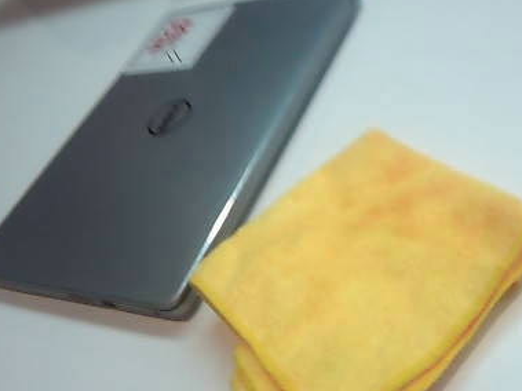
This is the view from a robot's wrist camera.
Was the camera aimed too far left to have the rag at (376, 273) centred?
Yes.

Which of the laptop at (178, 149) or the rag at (376, 273) sits with a smaller gap to the image's upper border?
The laptop.

With one ping from a sonar on the camera, would it pick up the echo off the rag at (376, 273) before the one off the laptop at (178, 149)?
Yes.

Suppose a toy car drives from the rag at (376, 273) straight to the photo's right side. Does it have to cross the middle of the photo?
No.

